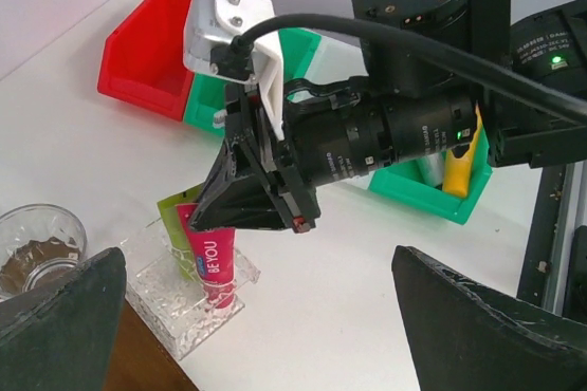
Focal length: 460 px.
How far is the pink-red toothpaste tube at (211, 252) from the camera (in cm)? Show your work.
Real size ~ 3.4 cm
Endpoints: (195, 258), (233, 245)
Size in the image = sqrt((233 - 195)**2 + (258 - 245)**2) = 40 px
Distance = focal length * real size / size in the image = 460 * 3.4 / 40 = 39.1 cm
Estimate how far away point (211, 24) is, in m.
0.220
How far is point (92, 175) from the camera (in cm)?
54.1
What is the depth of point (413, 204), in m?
0.542
